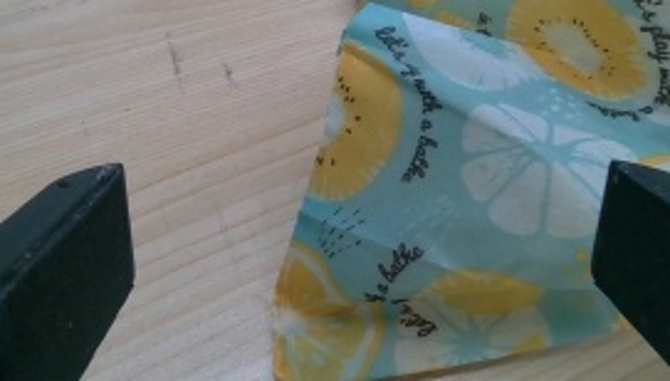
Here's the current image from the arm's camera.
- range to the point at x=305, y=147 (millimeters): 201
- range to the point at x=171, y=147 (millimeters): 205
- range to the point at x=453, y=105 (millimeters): 127
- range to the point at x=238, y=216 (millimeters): 187
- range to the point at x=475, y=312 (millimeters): 147
